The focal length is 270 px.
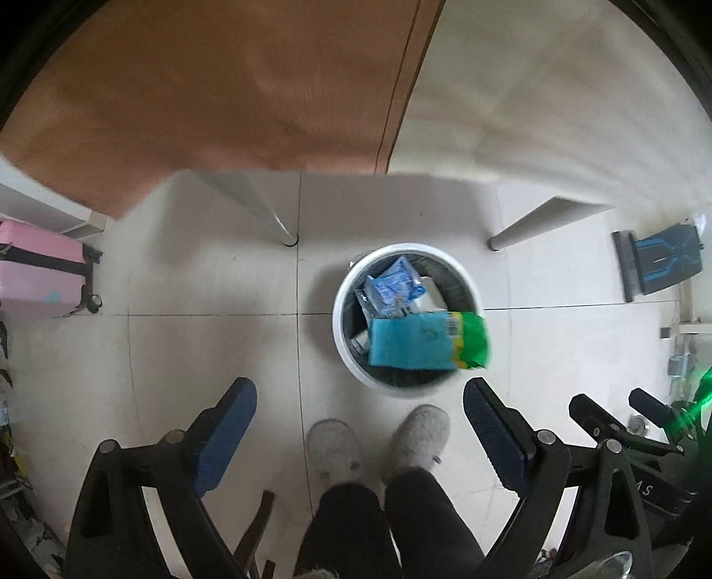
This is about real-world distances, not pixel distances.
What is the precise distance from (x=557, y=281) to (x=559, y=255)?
0.09 m

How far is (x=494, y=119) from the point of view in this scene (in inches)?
5.65

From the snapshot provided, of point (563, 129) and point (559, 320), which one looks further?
point (559, 320)

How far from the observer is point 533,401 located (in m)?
0.64

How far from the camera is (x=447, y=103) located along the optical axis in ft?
0.45

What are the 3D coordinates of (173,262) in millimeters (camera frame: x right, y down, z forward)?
(-500, -105, 618)

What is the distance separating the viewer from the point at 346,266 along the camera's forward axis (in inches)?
25.28

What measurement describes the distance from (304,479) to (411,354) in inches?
19.19

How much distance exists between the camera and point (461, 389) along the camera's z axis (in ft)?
2.09

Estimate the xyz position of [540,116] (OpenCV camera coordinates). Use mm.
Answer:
(128, -131, 128)

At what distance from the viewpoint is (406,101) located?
5.42 inches

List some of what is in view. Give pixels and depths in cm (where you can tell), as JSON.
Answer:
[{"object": "brown-and-white tabletop", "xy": [222, 89], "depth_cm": 11.0}, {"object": "teal-and-green bag", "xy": [422, 340], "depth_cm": 38.8}, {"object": "white round trash bin", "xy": [345, 311], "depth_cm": 40.5}, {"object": "blue snack bag", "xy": [394, 285], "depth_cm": 41.7}, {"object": "pink suitcase", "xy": [40, 271]}]

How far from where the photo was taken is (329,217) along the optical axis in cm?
64.8

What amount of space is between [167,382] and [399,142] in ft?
2.51

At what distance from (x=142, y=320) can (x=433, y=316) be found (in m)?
0.75

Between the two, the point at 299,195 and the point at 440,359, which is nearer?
the point at 440,359

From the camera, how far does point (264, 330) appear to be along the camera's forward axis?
0.62 meters

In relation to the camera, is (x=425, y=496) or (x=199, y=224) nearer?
(x=425, y=496)
